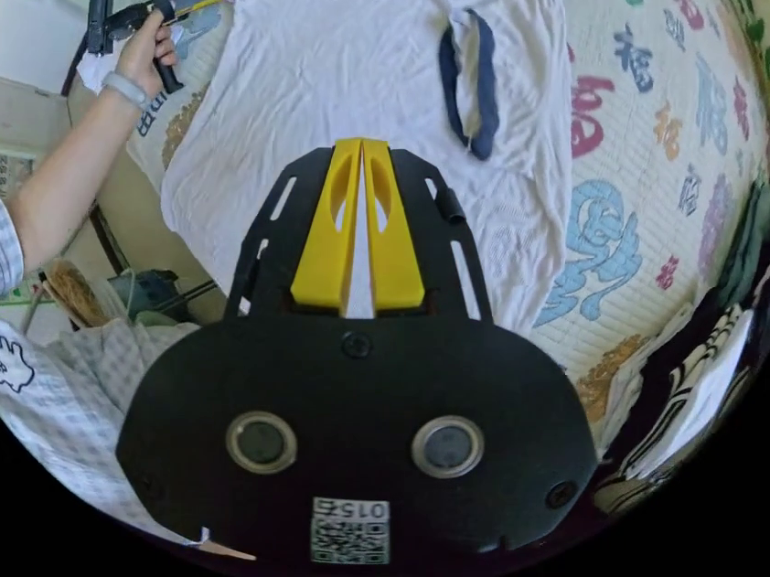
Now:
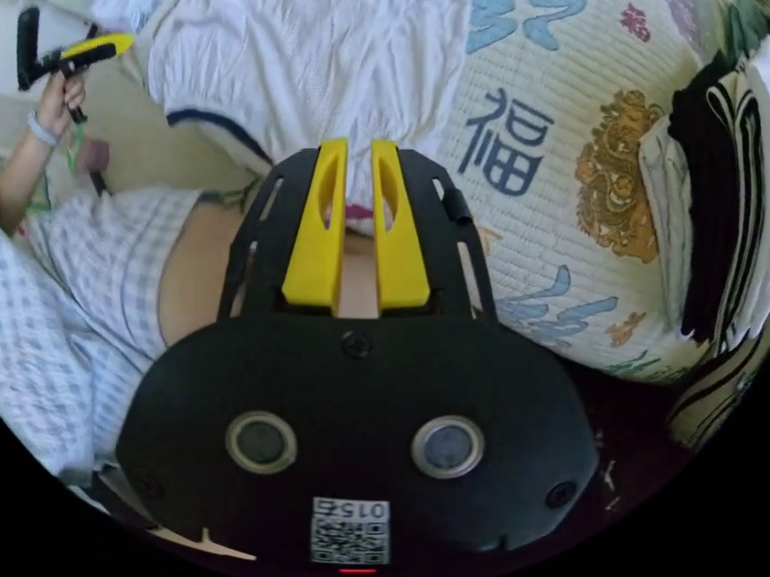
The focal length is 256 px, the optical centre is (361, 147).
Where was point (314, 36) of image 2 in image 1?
hidden
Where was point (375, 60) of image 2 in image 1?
hidden
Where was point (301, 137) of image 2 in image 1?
hidden
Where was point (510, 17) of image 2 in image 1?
[577, 293]
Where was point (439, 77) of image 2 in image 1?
hidden
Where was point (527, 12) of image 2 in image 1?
[592, 286]
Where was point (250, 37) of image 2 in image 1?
hidden
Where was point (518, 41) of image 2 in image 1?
[573, 314]
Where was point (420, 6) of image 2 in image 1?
[508, 280]
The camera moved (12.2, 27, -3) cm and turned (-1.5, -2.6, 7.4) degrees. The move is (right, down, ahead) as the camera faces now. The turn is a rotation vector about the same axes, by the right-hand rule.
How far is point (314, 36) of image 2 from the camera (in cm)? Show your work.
In image 1: hidden, so can't triangulate
Depth ≈ 28.7 cm
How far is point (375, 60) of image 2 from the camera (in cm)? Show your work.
In image 1: hidden, so can't triangulate
Depth ≈ 26.5 cm
